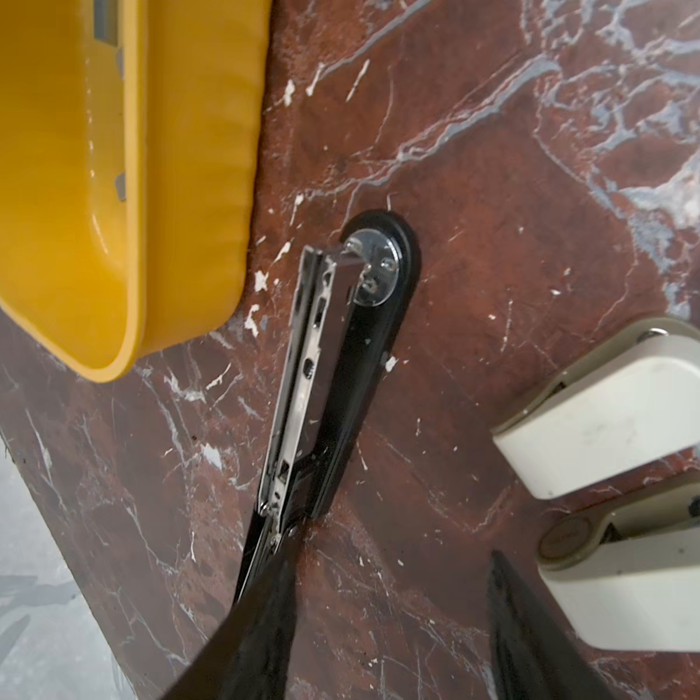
Along the gripper's pointing direction, how far is the fingertip plane from the yellow tray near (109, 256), in centimetres? -> 19.2
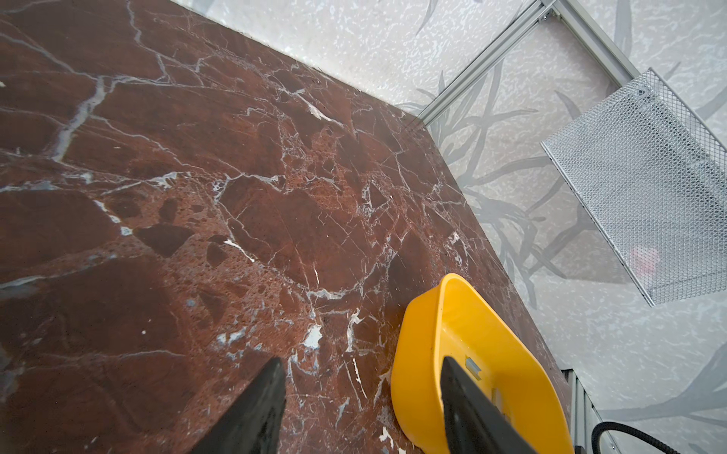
Along the gripper's pointing direction, how far is the fingertip plane from the yellow plastic bowl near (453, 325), in centimetres? -> 18.1
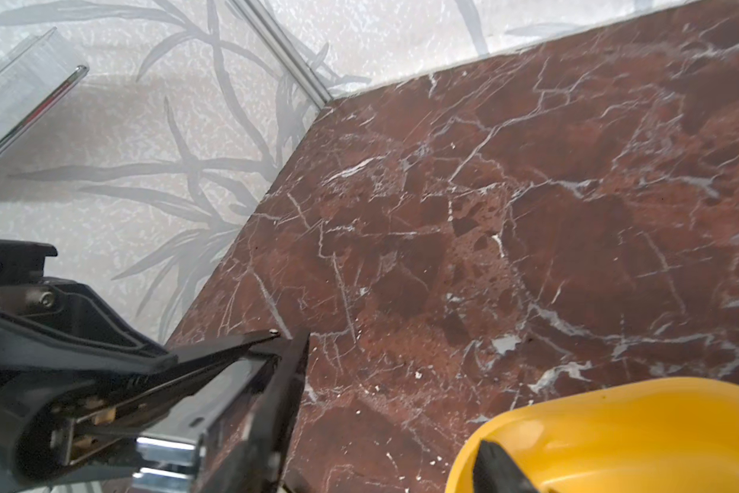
Along the gripper's pointing direction, how far is the fingertip plane from the yellow tray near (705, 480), in centimetres? -> 6.4
